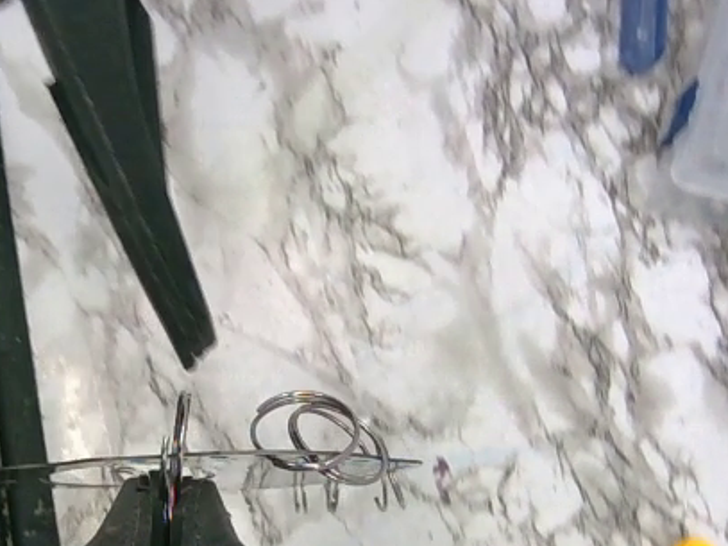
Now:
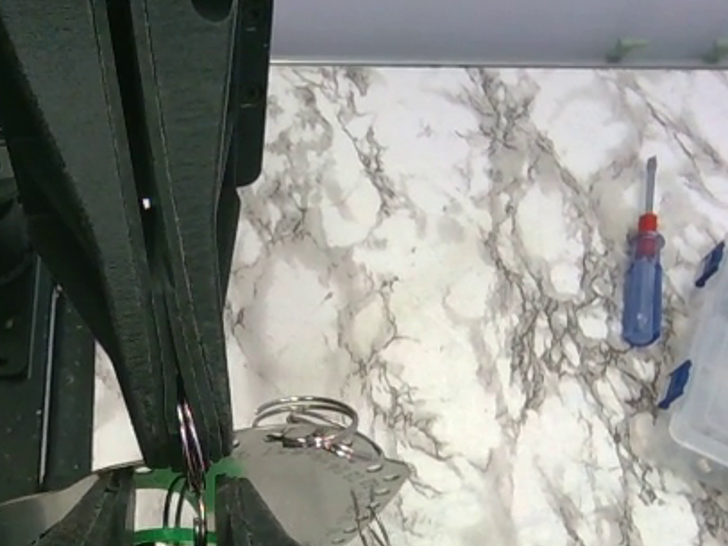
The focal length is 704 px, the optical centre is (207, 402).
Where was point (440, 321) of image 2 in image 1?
[396, 90]
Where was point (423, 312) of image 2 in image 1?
[374, 83]
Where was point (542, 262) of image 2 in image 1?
out of view
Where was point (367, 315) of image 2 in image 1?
[309, 101]
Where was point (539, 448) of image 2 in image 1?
[520, 222]
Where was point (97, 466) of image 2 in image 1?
[35, 336]
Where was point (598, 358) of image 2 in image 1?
[589, 98]
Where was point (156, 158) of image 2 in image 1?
moved
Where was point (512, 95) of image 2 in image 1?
out of view
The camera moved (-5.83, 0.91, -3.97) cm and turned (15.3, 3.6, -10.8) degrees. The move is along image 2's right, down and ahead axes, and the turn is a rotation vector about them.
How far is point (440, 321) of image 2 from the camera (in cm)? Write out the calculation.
Same point in image 1: (396, 90)
Lens distortion: small
With the camera's turn undone = (396, 90) rotated by (-15.3, -3.6, 10.8) degrees = (371, 330)
Disparity in x = 371 - 440 = -69 px
Pixels from centre = 371 - 207 = 164 px
Depth = (focal length * move right - pixels from centre * move ahead) / disparity = (704 * (-5.83) - 164 * (-3.97)) / (-69) = (-4104.32 - (-651.08)) / (-69) = -3453.24 / (-69) = 50.0 cm
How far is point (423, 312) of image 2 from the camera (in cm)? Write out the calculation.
Same point in image 1: (374, 83)
Lens distortion: small
With the camera's turn undone = (374, 83) rotated by (-15.3, -3.6, 10.8) degrees = (353, 320)
Disparity in x = 353 - 423 = -70 px
Pixels from centre = 353 - 207 = 146 px
Depth = (focal length * move right - pixels from centre * move ahead) / disparity = (704 * (-5.83) - 146 * (-3.97)) / (-70) = (-4104.32 - (-579.62)) / (-70) = -3524.7 / (-70) = 50.4 cm
